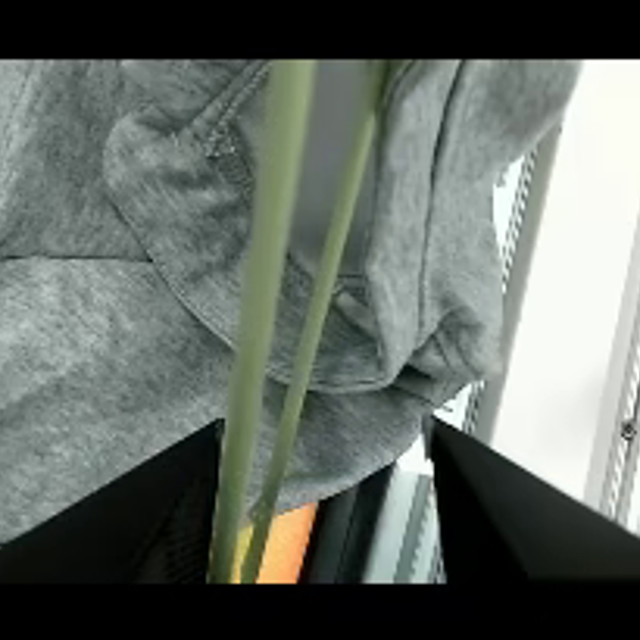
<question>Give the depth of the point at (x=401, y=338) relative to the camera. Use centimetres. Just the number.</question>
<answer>26.7</answer>
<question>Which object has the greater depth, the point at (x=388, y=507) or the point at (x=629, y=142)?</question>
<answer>point at (x=629, y=142)</answer>
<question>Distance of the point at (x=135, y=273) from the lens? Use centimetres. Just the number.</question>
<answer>22.6</answer>
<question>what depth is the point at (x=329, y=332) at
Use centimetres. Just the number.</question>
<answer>28.1</answer>
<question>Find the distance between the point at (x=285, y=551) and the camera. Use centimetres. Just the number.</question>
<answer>30.4</answer>
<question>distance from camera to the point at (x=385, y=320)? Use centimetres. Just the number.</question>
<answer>25.7</answer>
